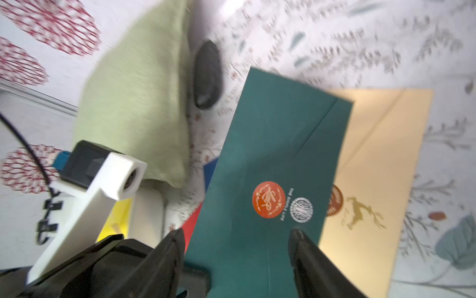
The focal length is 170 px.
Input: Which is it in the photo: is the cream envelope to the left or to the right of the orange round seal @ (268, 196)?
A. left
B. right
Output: B
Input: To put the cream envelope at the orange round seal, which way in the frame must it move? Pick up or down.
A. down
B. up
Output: A
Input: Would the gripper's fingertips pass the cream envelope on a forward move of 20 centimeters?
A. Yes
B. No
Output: A
